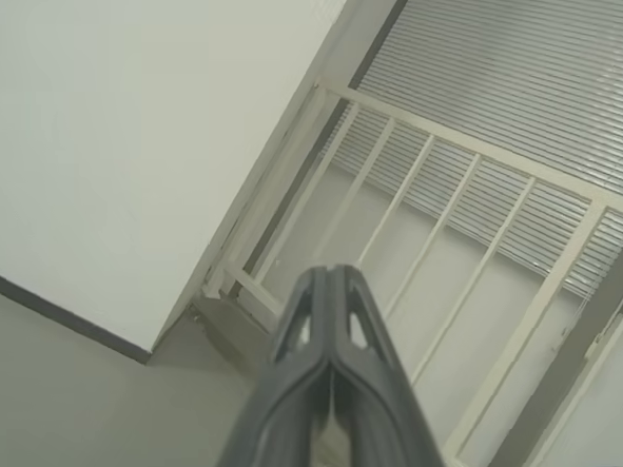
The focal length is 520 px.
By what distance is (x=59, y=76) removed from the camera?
1132 millimetres

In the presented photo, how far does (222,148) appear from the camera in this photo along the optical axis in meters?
1.232

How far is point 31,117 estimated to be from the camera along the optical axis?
1141mm

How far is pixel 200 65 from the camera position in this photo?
117.7 centimetres

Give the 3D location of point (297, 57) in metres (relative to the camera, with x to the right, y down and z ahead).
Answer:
(-0.030, -0.425, 1.215)

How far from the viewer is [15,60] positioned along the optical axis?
111.3 centimetres

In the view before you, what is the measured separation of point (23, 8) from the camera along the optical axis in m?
1.093

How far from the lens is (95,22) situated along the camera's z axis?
1.121 m

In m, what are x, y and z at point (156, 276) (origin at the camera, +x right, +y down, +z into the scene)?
(-0.364, 0.104, 1.256)

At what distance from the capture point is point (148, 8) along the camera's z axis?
1.131 meters

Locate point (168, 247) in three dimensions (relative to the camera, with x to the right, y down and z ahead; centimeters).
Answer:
(-33.7, 3.4, 125.2)

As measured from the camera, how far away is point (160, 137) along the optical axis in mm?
1197
